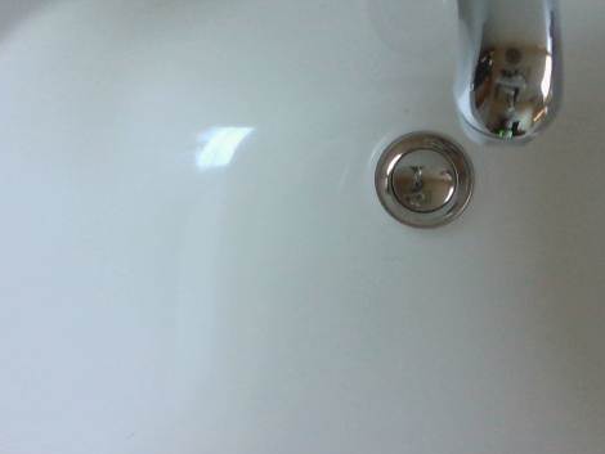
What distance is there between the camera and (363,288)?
1.127 ft

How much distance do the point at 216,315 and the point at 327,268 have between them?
53 mm

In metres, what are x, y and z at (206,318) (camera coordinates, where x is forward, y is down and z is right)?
(0.342, 0.040, -0.042)

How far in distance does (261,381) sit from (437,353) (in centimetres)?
7.8

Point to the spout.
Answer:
(506, 46)

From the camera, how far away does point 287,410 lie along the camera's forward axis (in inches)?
13.36

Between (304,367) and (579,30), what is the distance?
0.618 feet

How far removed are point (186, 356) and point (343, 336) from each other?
0.070 m

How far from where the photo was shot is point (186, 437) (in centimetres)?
33.9

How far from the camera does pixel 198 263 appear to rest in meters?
0.344

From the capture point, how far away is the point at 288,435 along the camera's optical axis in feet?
1.110

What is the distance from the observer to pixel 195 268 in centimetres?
34.4

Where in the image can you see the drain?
(426, 178)

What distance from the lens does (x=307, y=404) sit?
13.37 inches

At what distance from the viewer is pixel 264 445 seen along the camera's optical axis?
0.339 metres

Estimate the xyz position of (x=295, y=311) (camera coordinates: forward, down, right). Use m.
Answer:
(0.343, 0.038, -0.003)
